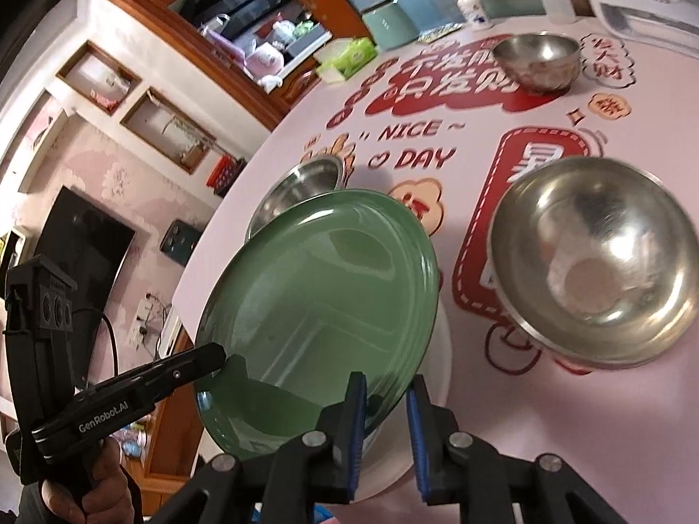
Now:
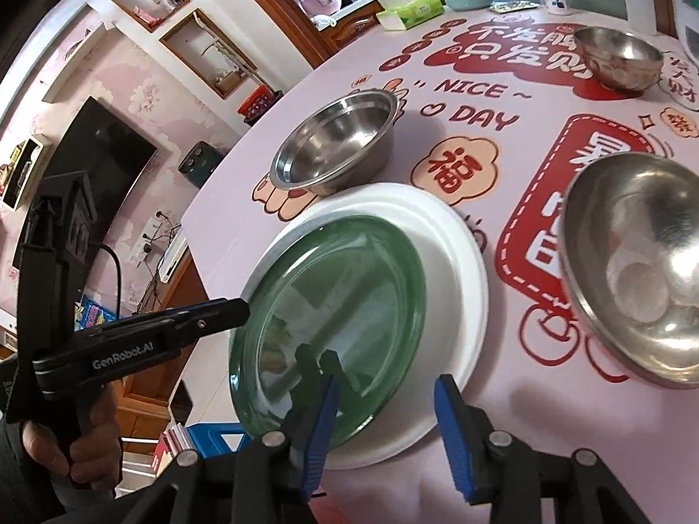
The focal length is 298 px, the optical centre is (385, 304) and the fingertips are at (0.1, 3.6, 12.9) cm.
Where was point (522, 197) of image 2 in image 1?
[468, 227]
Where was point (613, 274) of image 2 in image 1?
[556, 280]
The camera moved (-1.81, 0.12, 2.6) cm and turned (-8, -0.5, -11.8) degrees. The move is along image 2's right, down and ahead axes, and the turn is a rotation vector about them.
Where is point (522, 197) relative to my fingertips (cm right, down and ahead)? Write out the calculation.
Same point in image 1: (468, 227)
Lens distortion: too large to triangulate
Depth by eye ~ 19.8 cm
Right of the camera ~ 10.4 cm
Down from the camera ~ -8.1 cm
Offset = (right, down, depth) - fingertips = (10.4, -8.1, 19.8) - (0.1, 3.6, 12.9) = (10.3, -11.7, 6.9) cm
Would closing now pinch that exact spot? no
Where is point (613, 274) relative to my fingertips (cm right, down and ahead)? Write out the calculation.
Same point in image 1: (556, 280)
Lens distortion: too large to triangulate
Depth by eye ~ 12.3 cm
Right of the camera ~ 12.1 cm
Down from the camera ~ -1.6 cm
Offset = (right, down, depth) - fingertips = (12.1, -1.6, 12.3) - (0.1, 3.6, 12.9) = (12.0, -5.2, -0.6) cm
Would closing now pinch that exact spot? no
